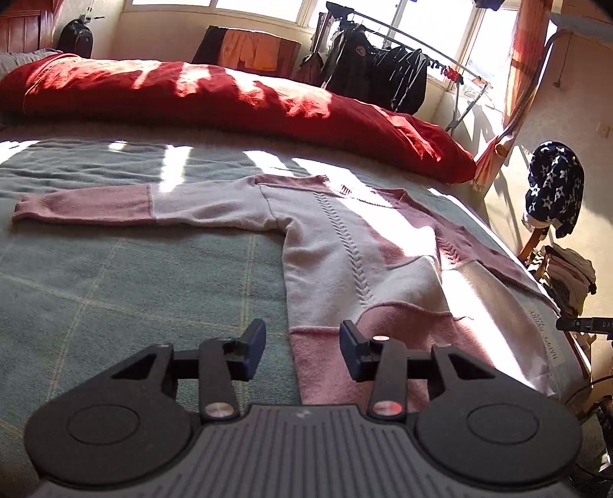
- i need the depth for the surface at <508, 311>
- 16 inches.
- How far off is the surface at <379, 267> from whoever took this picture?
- 15 inches.
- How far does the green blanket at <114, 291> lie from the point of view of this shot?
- 9 inches.
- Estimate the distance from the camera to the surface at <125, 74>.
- 23 inches.
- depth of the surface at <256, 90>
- 28 inches.
